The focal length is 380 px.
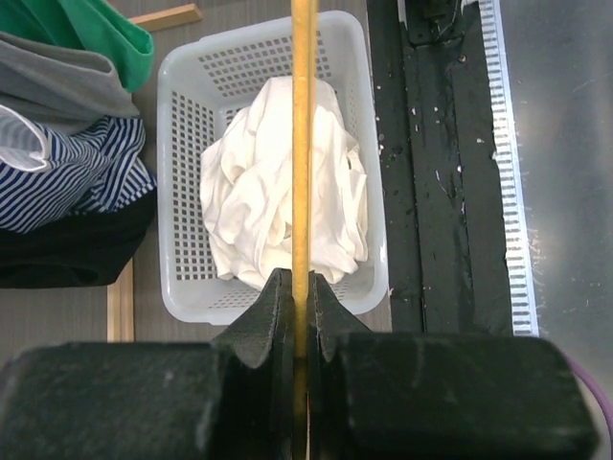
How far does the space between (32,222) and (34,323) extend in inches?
13.73

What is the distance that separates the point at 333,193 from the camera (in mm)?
410

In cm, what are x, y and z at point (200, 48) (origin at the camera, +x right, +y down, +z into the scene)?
(-13.5, -23.2, 47.1)

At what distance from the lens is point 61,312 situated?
1.985 ft

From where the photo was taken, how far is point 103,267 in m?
0.359

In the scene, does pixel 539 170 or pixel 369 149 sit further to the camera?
pixel 539 170

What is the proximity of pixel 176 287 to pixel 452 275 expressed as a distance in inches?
13.41

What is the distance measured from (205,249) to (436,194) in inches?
12.35

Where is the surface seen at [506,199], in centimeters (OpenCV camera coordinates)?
(24.7, -4.0, 46.5)

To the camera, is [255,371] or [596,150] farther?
[596,150]

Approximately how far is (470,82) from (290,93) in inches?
9.35

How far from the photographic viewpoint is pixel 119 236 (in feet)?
1.487

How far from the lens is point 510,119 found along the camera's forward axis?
472 millimetres

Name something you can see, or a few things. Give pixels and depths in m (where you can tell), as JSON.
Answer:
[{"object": "yellow hanger", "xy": [299, 144]}, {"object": "white basket", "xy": [183, 144], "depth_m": 0.498}]

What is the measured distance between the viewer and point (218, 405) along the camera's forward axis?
34 mm

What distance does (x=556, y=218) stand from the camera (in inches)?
17.67

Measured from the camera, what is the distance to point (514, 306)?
450 millimetres

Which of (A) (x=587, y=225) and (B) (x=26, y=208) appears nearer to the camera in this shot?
(B) (x=26, y=208)
